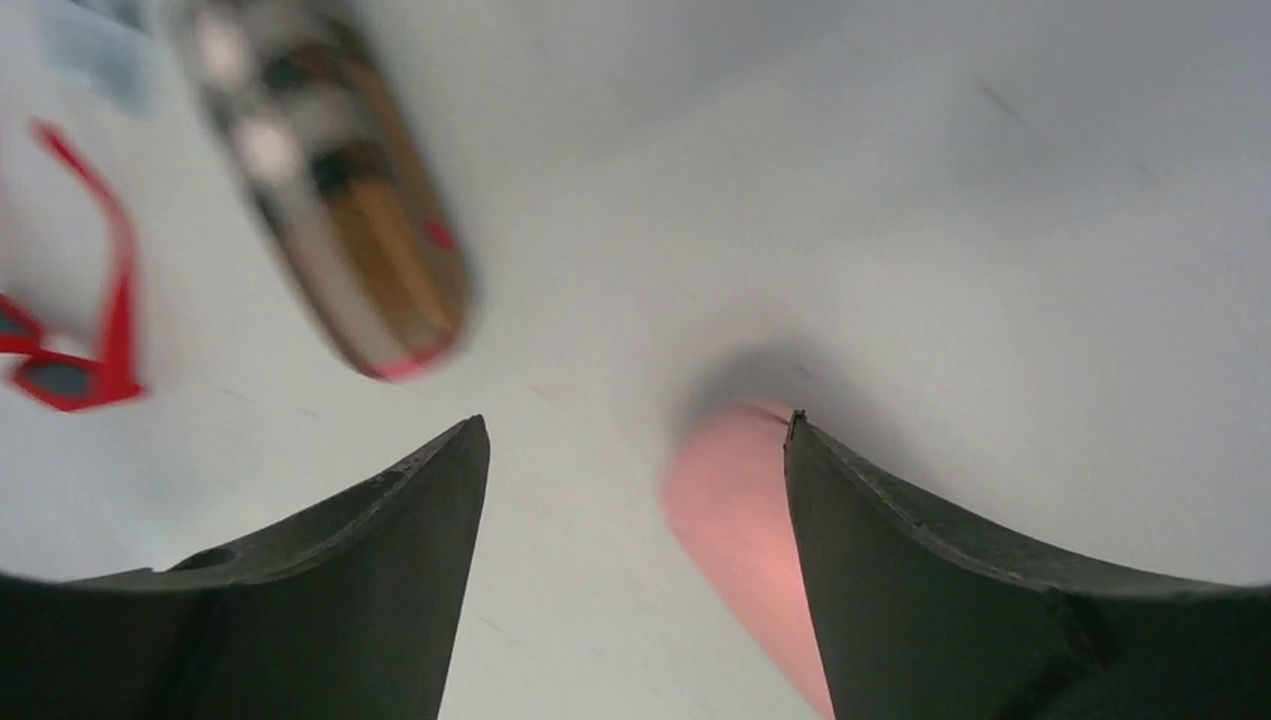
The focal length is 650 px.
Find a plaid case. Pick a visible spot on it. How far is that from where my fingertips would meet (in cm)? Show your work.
Where the fingertips would meet: pixel (633, 433), depth ≈ 14.9 cm
Plaid case: pixel (302, 113), depth ≈ 20.9 cm
Ahead = object depth − fingertip depth = 20.9 − 14.9 = 6.0 cm
Right of the fingertips ≈ -10.9 cm
Down from the fingertips ≈ -9.7 cm
Total distance = √(ahead² + right² + down²) = √(6.0² + (-10.9)² + (-9.7)²) = 15.8 cm
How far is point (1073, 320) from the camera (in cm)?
17.2
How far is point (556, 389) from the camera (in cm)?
25.0
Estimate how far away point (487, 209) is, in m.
0.23
